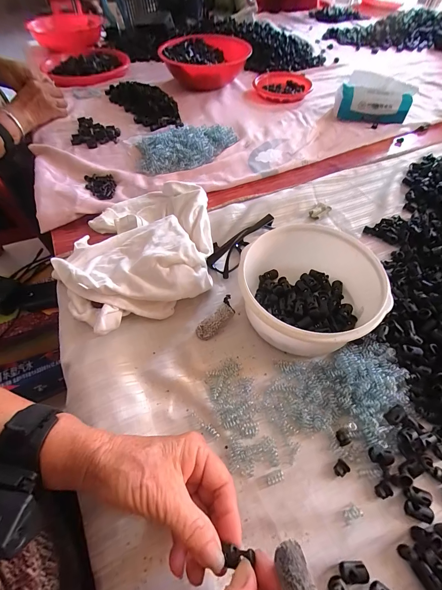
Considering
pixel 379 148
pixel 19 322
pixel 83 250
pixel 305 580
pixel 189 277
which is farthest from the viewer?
pixel 19 322

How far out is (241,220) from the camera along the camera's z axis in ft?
1.441

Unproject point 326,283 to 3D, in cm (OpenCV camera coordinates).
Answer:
(14.3, -1.6, 37.2)

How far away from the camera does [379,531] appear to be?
0.237 meters

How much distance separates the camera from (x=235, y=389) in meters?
0.306

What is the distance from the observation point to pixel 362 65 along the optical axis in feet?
3.042

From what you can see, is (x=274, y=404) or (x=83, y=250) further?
(x=83, y=250)

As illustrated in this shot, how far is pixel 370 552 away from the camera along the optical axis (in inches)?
9.08

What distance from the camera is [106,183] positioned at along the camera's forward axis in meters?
0.560

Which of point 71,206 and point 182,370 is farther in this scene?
point 71,206

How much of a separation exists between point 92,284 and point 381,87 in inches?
28.52

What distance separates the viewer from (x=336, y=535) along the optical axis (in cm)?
23.7

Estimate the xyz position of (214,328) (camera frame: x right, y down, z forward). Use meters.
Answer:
(-0.008, 0.042, 0.343)

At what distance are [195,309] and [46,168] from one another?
0.472 metres

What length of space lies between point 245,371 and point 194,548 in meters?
0.164

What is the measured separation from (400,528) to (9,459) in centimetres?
33.1

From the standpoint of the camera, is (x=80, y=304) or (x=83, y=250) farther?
(x=83, y=250)

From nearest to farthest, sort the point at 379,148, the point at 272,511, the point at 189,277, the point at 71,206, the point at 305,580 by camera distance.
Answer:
the point at 305,580 → the point at 272,511 → the point at 189,277 → the point at 71,206 → the point at 379,148

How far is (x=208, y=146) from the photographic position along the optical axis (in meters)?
0.592

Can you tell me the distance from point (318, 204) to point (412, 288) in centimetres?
20.5

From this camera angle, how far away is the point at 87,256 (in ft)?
1.379

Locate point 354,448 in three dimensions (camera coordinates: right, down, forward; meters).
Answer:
(0.132, 0.151, 0.272)

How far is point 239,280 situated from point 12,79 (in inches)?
35.67
